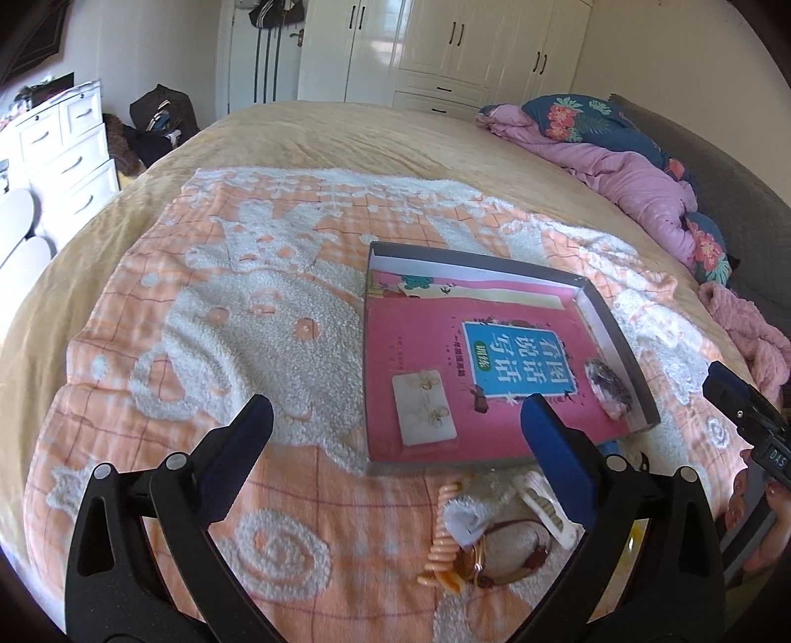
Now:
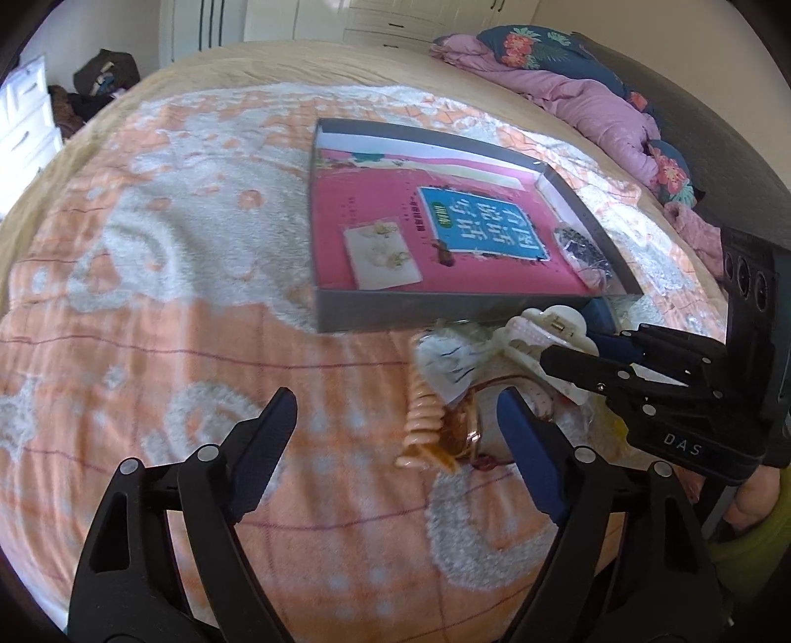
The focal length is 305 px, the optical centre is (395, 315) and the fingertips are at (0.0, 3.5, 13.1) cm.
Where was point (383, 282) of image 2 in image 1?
[424, 438]
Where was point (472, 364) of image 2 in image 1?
[486, 520]
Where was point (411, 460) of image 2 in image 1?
[428, 581]
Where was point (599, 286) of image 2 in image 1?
[619, 418]
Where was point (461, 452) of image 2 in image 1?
[467, 576]
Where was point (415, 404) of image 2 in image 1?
[437, 541]
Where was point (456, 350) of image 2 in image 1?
[474, 511]
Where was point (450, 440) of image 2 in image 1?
[461, 566]
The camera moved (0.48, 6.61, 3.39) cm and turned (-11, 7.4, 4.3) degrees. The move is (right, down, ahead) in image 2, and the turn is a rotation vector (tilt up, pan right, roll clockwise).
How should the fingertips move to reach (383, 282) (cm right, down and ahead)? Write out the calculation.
In image 1: (424, 438)
Lens distortion: too large to triangulate
Depth by eye ≈ 18.8 cm
Right of the camera = (x − centre x) × depth ÷ focal length = (383 − 395) × 18.8 ÷ 305 = -0.7 cm
Down from the camera = (y − centre y) × depth ÷ focal length = (282 − 315) × 18.8 ÷ 305 = -2.0 cm
Offset = (right, down, depth) − fingertips = (-0.7, -2.0, 18.8) − (0.0, 3.5, 13.1) = (-0.7, -5.5, 5.7) cm
Would the fingertips close on that exact spot? no
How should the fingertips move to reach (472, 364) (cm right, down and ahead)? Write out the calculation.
In image 1: (486, 520)
Lens distortion: too large to triangulate
Depth by eye ≈ 14.1 cm
Right of the camera = (x − centre x) × depth ÷ focal length = (472 − 395) × 14.1 ÷ 305 = 3.6 cm
Down from the camera = (y − centre y) × depth ÷ focal length = (364 − 315) × 14.1 ÷ 305 = 2.3 cm
Offset = (right, down, depth) − fingertips = (3.6, 2.3, 14.1) − (0.0, 3.5, 13.1) = (3.6, -1.2, 1.0) cm
Would the fingertips close on that exact spot? maybe
